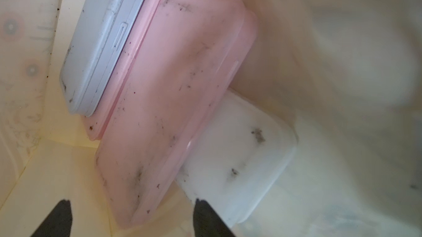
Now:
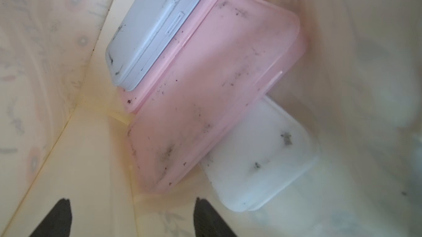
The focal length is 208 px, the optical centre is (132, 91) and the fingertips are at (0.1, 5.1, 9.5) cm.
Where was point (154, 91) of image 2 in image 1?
[115, 110]
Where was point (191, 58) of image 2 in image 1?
[144, 67]
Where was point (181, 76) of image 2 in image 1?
[138, 87]
